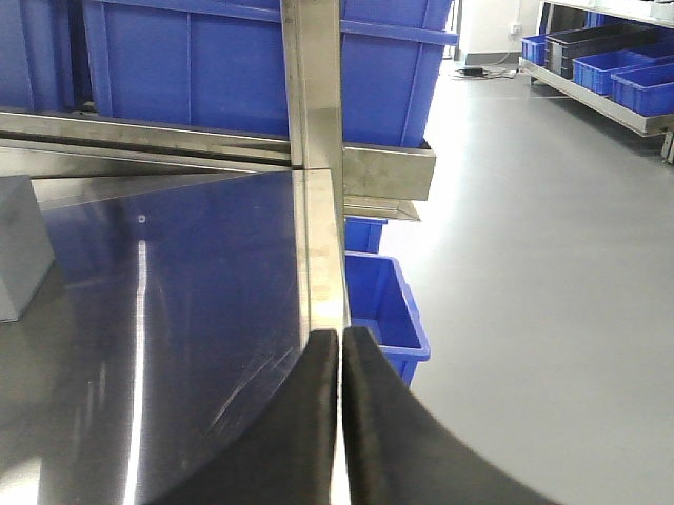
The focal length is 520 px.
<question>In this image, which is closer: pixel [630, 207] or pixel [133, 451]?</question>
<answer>Pixel [133, 451]</answer>
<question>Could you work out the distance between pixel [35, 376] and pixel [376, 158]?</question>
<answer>0.49 metres</answer>
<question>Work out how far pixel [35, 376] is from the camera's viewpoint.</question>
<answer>0.33 metres</answer>
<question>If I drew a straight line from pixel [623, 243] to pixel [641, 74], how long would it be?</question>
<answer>1.54 metres</answer>
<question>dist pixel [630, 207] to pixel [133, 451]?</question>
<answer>2.52 metres</answer>
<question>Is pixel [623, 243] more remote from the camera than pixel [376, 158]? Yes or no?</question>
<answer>Yes</answer>
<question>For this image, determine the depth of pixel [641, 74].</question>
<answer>3.06 metres</answer>
